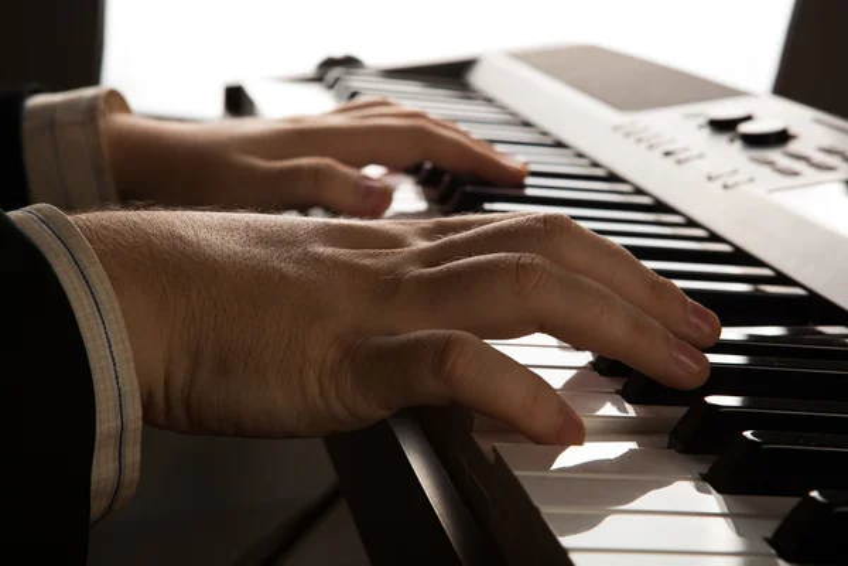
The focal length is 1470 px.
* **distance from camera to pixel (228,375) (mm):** 428
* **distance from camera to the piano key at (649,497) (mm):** 374
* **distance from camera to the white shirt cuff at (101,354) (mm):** 405
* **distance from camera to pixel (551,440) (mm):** 395
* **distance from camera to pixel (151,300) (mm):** 435
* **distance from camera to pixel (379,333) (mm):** 432
